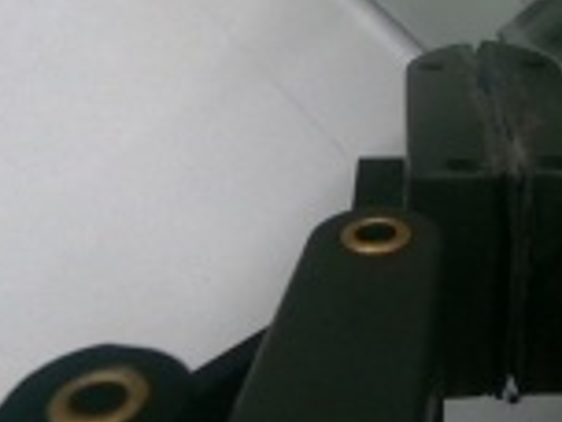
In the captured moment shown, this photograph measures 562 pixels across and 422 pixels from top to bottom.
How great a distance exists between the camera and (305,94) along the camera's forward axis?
135 millimetres

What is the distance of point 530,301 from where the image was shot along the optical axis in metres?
0.08

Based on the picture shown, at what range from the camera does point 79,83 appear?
151 millimetres

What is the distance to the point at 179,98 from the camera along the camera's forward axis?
143 millimetres

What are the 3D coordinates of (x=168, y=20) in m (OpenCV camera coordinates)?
(-0.020, -0.035, 0.151)

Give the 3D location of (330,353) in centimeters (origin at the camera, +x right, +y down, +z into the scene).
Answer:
(0.4, 1.1, 6.3)

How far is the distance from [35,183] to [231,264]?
0.130 feet

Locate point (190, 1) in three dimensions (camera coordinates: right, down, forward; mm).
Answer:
(-16, -39, 152)

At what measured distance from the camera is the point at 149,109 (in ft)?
0.47

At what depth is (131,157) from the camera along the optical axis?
5.52 inches

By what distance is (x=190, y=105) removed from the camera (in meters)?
0.14

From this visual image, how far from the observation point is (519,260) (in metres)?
0.08

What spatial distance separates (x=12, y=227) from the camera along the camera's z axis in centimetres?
14.1
